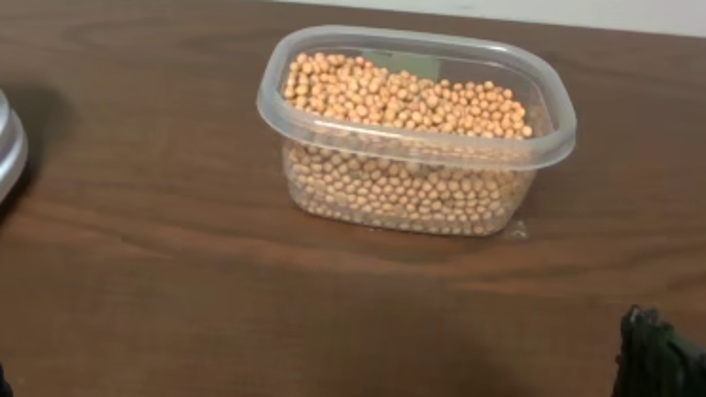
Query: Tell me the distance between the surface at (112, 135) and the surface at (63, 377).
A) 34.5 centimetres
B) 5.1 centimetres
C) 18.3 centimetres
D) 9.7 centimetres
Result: C)
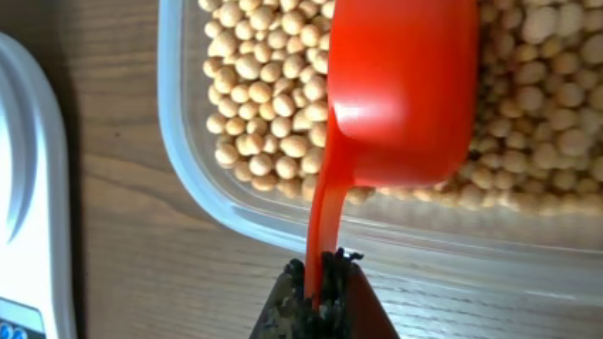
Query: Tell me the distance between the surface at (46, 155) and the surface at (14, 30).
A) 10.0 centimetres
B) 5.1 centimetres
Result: A)
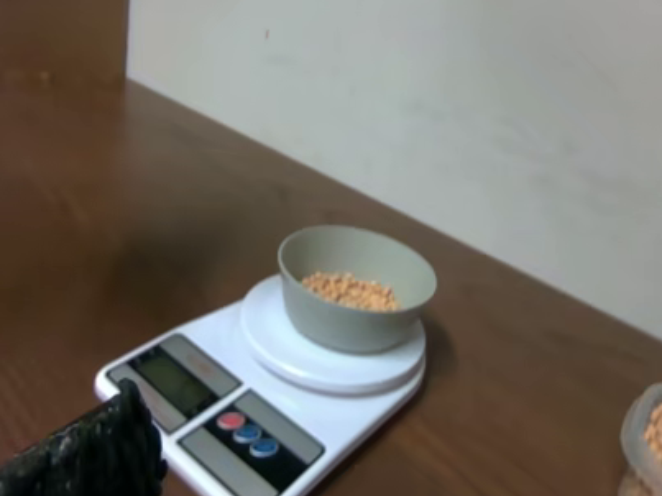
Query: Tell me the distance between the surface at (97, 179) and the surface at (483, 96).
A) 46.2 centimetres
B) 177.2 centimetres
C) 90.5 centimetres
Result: A)
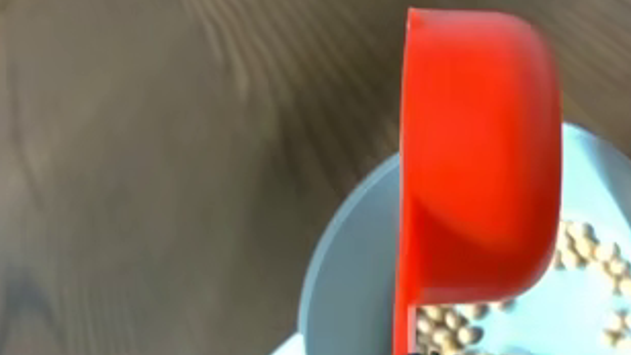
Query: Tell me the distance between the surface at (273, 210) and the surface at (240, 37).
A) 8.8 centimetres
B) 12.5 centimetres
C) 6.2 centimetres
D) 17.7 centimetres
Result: D)
